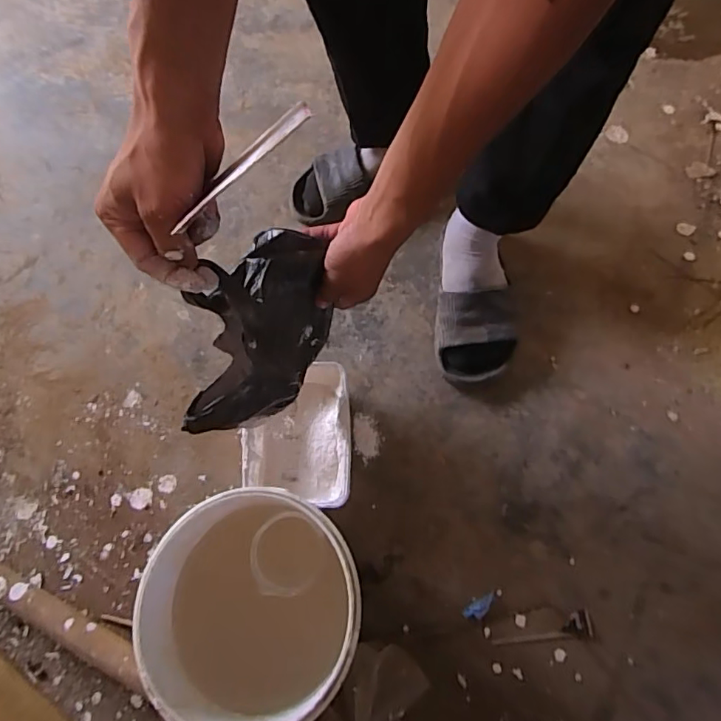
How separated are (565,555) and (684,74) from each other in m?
0.827

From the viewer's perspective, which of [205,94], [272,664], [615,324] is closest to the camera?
[205,94]

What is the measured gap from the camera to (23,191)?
31.72 inches

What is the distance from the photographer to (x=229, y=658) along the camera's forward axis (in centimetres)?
52.8

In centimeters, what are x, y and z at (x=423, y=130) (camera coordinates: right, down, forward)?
(4.5, -16.5, 35.6)

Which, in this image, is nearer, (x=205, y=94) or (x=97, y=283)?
(x=205, y=94)

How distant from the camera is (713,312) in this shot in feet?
2.365

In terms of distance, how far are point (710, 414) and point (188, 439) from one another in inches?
26.03

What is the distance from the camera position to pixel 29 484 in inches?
25.59

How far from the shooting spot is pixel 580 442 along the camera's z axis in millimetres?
666

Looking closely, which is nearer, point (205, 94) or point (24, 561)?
point (205, 94)

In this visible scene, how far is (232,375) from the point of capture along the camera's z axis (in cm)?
50.0

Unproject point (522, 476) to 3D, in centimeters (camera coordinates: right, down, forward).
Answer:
(19.6, 13.7, 65.5)

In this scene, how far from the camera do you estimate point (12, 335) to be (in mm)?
722

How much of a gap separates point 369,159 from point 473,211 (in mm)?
205

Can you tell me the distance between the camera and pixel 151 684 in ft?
1.370

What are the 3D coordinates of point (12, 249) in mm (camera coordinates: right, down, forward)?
(-536, -174, 767)

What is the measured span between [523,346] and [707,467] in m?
0.250

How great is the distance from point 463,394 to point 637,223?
0.386 metres

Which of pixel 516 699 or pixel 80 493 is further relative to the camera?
pixel 80 493

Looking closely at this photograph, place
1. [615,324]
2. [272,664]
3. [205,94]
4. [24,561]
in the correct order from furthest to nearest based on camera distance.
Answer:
[615,324] → [24,561] → [272,664] → [205,94]

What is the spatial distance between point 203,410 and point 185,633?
0.709 ft

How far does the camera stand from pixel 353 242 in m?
0.442
